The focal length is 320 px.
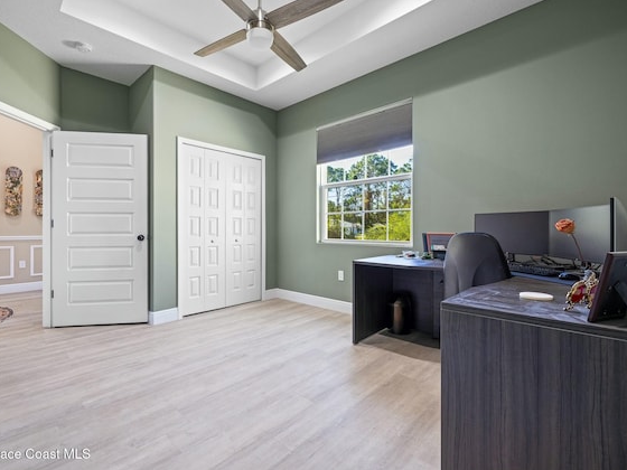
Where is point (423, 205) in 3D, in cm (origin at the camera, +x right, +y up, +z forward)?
(113, 31, 335)

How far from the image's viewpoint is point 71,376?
7.11 feet

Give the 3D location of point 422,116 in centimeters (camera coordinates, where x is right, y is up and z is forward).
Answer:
(112, 122, 335)

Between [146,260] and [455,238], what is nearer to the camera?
[455,238]

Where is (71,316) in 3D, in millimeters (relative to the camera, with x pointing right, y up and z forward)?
(-2615, -875, 3282)

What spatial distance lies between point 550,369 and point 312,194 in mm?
3598

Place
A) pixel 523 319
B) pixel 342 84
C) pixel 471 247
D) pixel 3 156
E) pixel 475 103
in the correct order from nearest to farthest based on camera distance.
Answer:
pixel 523 319
pixel 471 247
pixel 475 103
pixel 342 84
pixel 3 156

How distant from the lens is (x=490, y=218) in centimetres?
272

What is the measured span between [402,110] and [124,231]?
335cm

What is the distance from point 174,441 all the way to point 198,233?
2.71 meters

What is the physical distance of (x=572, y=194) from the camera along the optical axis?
2.57 m

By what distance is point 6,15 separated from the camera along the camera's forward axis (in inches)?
102

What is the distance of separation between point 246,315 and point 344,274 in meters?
1.31

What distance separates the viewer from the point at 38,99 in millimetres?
3107

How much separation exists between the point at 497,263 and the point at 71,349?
11.2 ft

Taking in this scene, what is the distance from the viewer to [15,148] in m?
5.00

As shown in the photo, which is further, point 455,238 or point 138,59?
point 138,59

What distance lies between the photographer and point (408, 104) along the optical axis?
11.4ft

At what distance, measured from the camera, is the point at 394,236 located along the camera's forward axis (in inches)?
146

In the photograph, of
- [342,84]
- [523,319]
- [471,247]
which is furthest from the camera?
[342,84]

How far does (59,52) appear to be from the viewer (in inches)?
125

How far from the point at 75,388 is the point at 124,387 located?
0.31 meters

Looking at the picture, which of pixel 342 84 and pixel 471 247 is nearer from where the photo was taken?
pixel 471 247
